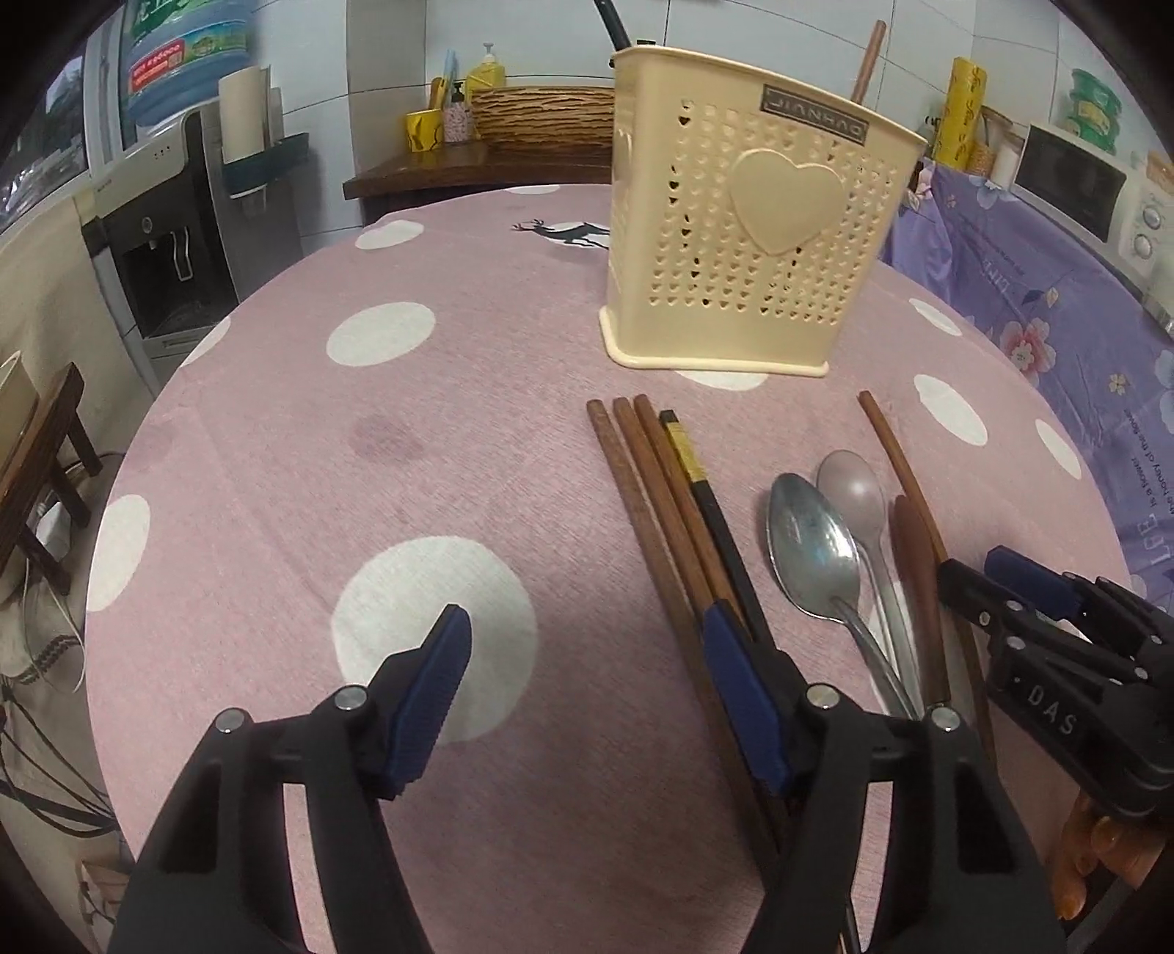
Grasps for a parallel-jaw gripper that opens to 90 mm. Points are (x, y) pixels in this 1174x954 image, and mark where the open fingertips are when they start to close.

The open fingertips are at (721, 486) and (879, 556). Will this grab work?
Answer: Yes

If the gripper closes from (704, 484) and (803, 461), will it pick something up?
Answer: No

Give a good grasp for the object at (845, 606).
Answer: [[754, 580], [856, 545]]

